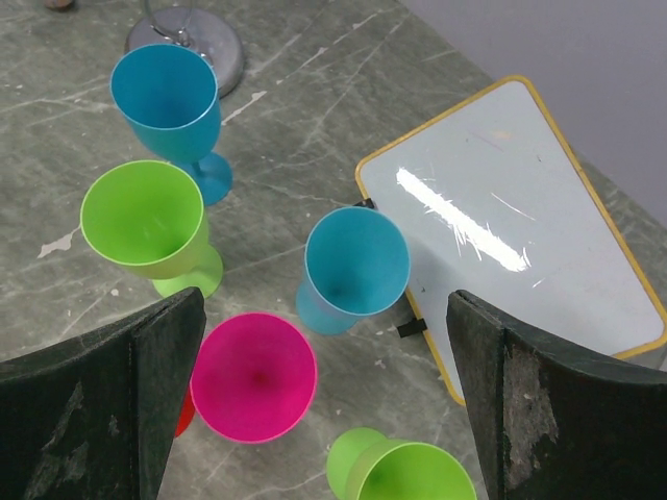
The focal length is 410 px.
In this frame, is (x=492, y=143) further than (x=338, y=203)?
No

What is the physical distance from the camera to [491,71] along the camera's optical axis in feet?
1.98

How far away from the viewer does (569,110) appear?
1.828ft

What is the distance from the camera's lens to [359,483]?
266 millimetres

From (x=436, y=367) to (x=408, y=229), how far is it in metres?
0.16

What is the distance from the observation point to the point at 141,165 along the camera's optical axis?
0.31m

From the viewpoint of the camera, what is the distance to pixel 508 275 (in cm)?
41.6

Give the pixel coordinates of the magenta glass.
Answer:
(253,377)

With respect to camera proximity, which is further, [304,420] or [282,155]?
[282,155]

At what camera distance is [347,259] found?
1.256 feet

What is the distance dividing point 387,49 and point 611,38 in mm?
279

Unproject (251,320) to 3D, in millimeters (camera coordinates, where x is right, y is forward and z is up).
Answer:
(-64, 292, -52)

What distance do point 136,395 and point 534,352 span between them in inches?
3.60

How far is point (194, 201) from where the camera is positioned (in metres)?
0.33

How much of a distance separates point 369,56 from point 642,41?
0.32 meters

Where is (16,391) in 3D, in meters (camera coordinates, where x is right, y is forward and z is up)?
(-0.048, 0.060, -0.021)

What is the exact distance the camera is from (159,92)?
1.231 feet

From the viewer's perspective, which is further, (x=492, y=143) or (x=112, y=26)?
(x=112, y=26)
